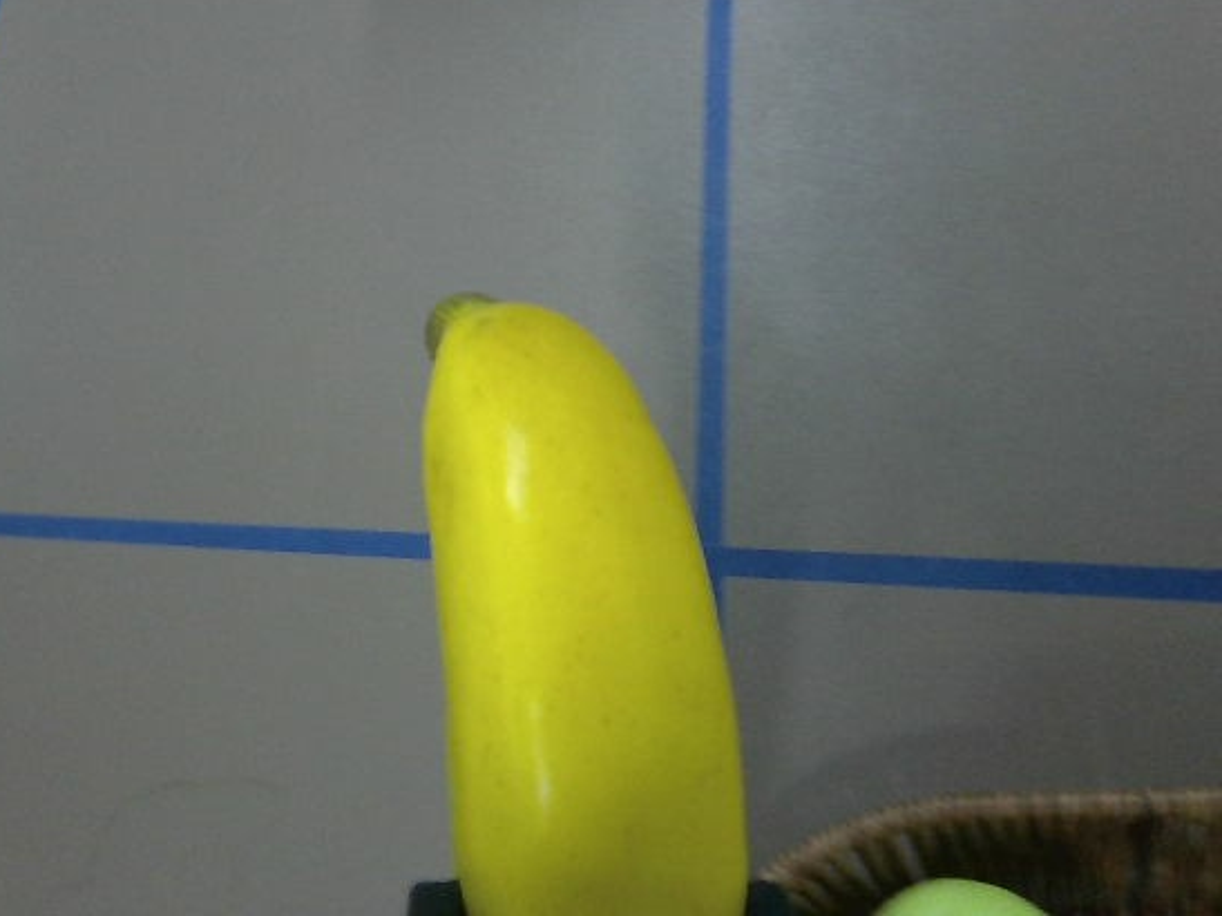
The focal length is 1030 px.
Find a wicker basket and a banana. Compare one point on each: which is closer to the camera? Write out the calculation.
Wicker basket: at (1084, 854), depth ≈ 28.1 cm
Banana: at (593, 738), depth ≈ 12.7 cm
Comparison: 12.7 < 28.1
Closer: banana
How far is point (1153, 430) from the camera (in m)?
0.339
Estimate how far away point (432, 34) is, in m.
0.477
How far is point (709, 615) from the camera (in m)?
0.140
